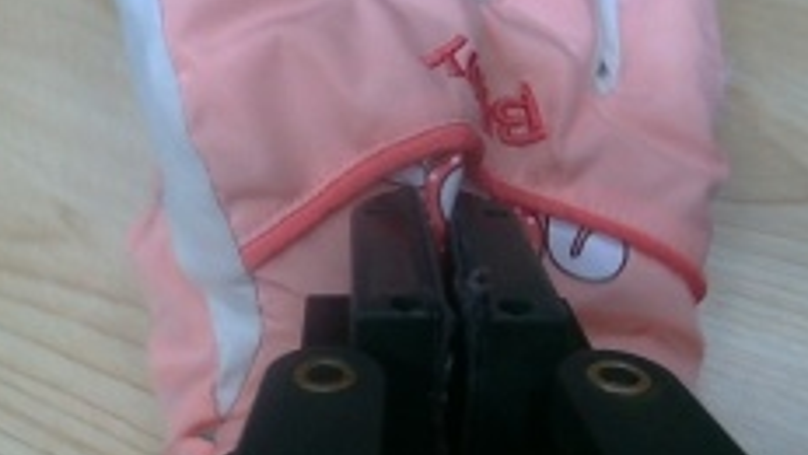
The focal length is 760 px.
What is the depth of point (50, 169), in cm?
15.6
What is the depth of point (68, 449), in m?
0.131
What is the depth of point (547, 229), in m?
0.113
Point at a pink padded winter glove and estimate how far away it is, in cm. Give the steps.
Position in the image: (386, 22)
Edge pixels: (155, 141), (719, 87)
Span in pixels = √((719 − 155)² + (141 − 87)²) = 567 px
Actual span ≈ 9.5 cm
Depth = focal length × actual span ÷ span in pixels = 760 × 9.5 ÷ 567 = 12.7 cm
